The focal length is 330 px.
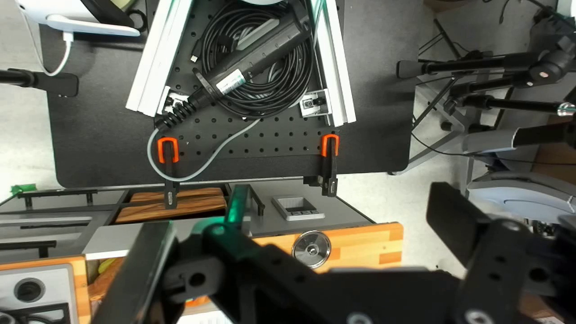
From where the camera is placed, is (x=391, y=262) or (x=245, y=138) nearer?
(x=245, y=138)

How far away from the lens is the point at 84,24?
0.426 m

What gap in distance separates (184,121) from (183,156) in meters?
0.056

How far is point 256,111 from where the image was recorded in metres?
0.525

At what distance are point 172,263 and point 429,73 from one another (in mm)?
620

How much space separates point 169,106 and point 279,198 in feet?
1.934

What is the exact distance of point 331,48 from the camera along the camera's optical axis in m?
0.523

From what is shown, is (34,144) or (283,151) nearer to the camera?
(283,151)

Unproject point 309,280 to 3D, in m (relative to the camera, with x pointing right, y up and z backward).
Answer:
(0.005, -0.029, -0.081)

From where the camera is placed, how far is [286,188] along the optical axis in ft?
3.801

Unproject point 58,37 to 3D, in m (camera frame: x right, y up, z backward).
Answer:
(-0.324, 0.178, -0.466)

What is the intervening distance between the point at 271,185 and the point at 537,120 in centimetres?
85.2

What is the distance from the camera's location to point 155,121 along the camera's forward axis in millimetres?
505

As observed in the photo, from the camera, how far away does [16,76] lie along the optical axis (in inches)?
17.22

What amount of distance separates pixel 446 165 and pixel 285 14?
1291mm

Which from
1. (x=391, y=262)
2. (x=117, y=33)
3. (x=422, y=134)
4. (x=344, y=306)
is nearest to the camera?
(x=344, y=306)

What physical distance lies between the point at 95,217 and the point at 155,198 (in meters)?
0.198

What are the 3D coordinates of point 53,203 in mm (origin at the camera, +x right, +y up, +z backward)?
(-736, -128, -1039)

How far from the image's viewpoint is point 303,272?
0.277ft

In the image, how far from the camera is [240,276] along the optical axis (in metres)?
0.098

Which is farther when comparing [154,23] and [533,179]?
[533,179]

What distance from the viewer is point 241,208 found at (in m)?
0.129

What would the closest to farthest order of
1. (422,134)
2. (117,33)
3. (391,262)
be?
(117,33), (391,262), (422,134)
